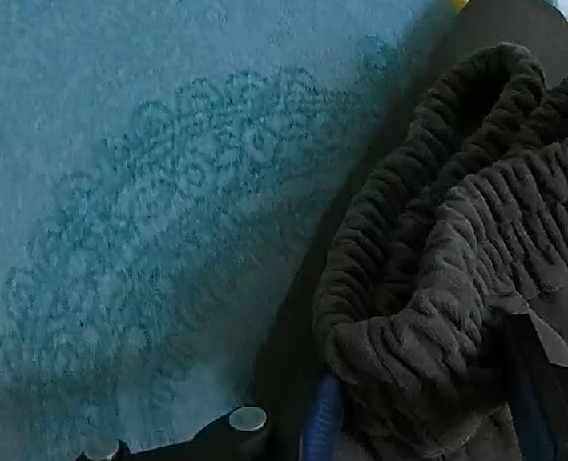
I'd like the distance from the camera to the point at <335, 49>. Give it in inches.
5.5
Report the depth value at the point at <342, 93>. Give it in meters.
0.142
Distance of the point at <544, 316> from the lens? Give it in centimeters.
11.6
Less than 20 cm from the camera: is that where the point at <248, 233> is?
Yes
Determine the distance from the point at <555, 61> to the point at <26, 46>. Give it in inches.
7.7
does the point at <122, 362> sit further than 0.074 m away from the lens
Yes
